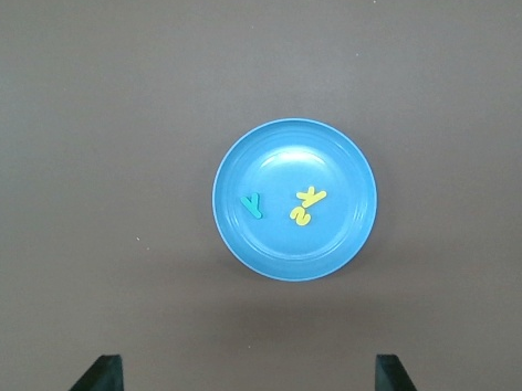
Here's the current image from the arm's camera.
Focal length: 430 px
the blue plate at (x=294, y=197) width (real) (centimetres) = 19.6
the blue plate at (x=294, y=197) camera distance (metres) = 0.534
